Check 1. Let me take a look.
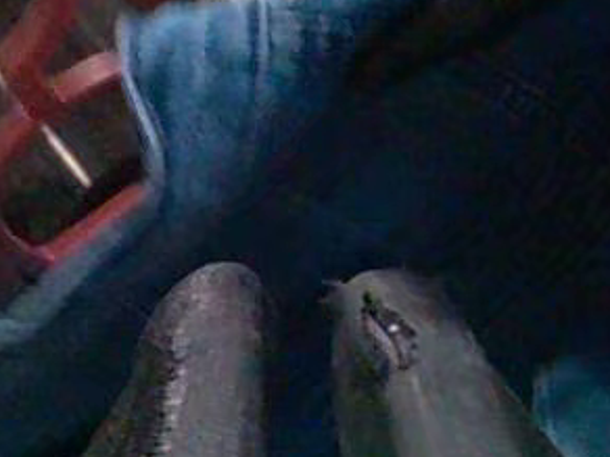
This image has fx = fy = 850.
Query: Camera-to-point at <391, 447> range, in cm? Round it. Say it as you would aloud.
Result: seven centimetres
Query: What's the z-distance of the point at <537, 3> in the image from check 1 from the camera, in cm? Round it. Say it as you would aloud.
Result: twenty-two centimetres
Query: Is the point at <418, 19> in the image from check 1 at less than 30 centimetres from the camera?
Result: yes
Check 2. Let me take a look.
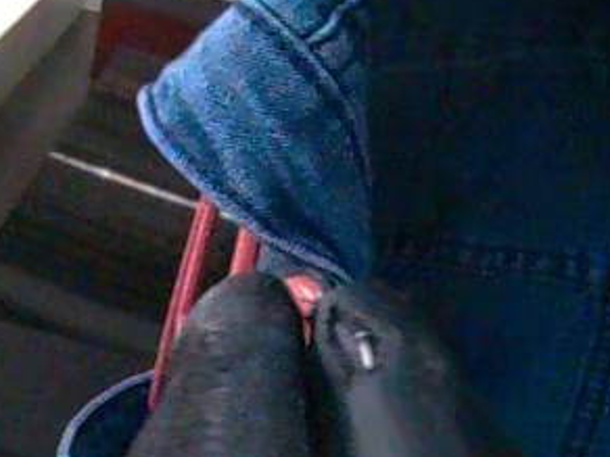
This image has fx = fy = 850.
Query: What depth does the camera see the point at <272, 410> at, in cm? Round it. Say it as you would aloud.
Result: seven centimetres
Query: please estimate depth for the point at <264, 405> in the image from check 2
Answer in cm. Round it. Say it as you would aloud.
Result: seven centimetres
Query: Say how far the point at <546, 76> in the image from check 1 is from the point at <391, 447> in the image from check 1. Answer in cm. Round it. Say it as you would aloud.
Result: twenty centimetres
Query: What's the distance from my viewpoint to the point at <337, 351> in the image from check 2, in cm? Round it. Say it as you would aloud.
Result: seven centimetres
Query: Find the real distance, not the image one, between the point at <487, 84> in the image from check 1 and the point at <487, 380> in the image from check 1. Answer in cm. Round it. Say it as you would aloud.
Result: eighteen centimetres
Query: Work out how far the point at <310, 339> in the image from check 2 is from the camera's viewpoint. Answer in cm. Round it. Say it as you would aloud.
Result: eight centimetres
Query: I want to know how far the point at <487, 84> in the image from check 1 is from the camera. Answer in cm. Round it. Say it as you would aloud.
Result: twenty-four centimetres
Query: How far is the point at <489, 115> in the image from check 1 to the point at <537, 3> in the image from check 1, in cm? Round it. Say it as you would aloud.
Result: three centimetres
